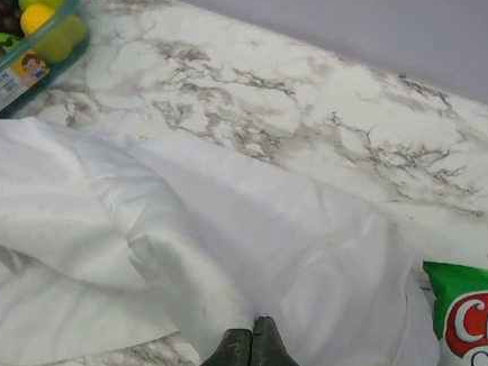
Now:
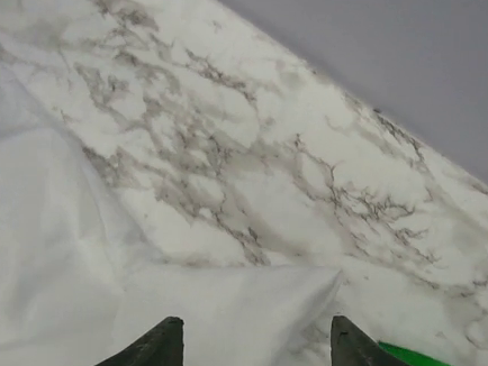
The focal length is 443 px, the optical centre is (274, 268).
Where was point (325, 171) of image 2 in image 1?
[362, 136]
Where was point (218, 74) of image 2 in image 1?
[261, 81]
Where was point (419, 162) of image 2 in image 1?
[448, 110]
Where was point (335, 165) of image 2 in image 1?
[370, 130]
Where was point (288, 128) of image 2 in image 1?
[324, 109]
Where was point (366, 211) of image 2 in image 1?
[403, 162]
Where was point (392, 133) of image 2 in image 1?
[419, 91]
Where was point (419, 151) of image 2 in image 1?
[447, 100]
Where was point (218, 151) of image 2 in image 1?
[269, 140]
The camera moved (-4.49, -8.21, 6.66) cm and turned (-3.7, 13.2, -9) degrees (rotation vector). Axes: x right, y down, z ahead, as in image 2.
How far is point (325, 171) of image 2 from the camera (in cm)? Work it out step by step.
Match in image 1: (362, 136)
Lens distortion: small
With the camera's turn undone = (362, 136) rotated by (3.7, -13.2, 9) degrees = (282, 115)
Disparity in y = 115 - 171 = -56 px
Pixels from centre = 115 - 268 = -153 px
Depth = (focal length * move down - pixels from centre * move ahead) / disparity = (443 * (-8.21) - (-153) * 6.66) / (-56) = (-3637.03 - (-1018.98)) / (-56) = -2618.05 / (-56) = 46.8 cm
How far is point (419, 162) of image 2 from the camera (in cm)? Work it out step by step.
Match in image 1: (448, 110)
Lens distortion: small
With the camera's turn undone = (448, 110) rotated by (3.7, -13.2, 9) degrees = (364, 109)
Disparity in x = 364 - 419 = -55 px
Pixels from centre = 364 - 274 = 90 px
Depth = (focal length * move right - pixels from centre * move ahead) / disparity = (443 * (-4.49) - 90 * 6.66) / (-55) = (-1989.07 - 599.4) / (-55) = -2588.47 / (-55) = 47.1 cm
